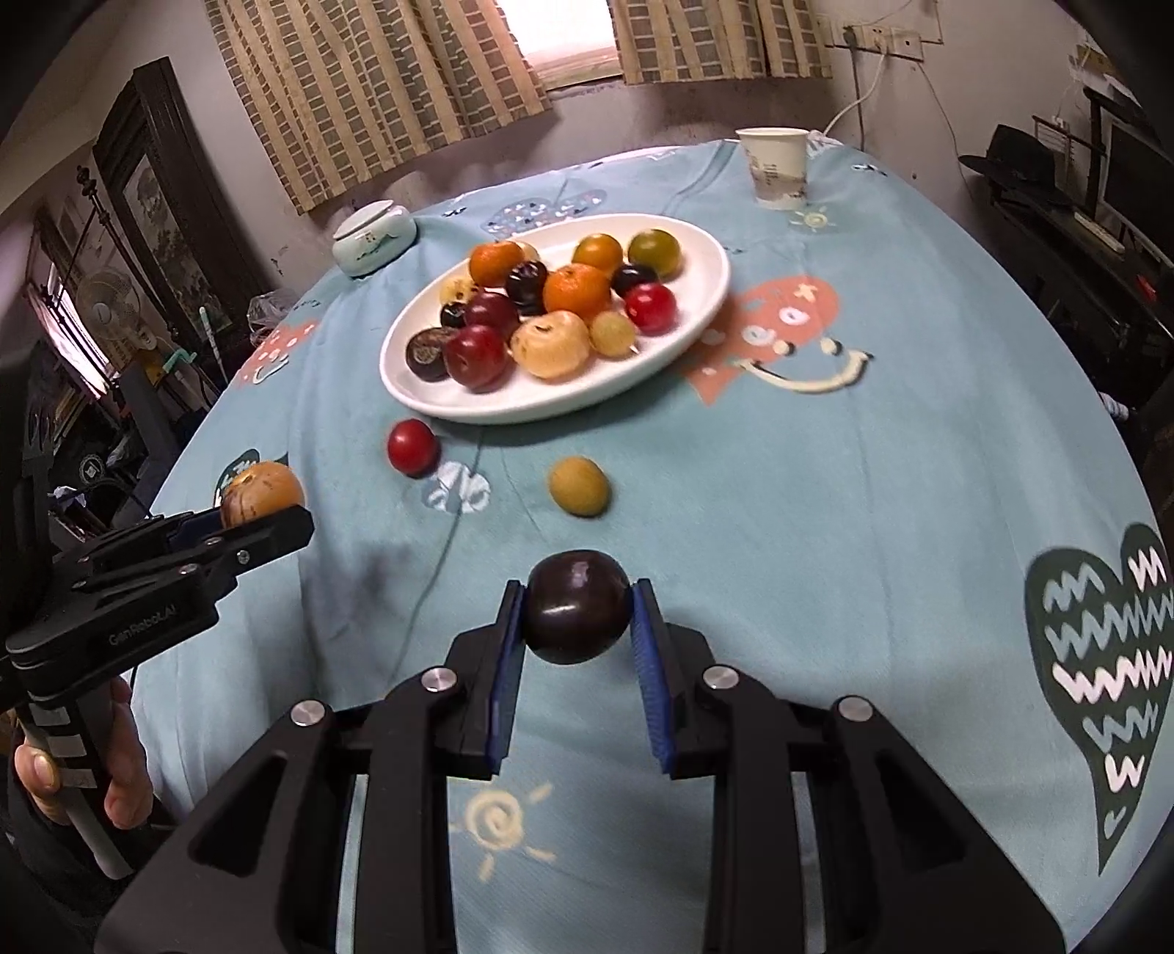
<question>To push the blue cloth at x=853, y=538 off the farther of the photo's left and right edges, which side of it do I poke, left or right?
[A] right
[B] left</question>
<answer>[A]</answer>
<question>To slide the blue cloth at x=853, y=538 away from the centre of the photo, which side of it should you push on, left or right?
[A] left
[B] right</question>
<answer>[A]</answer>
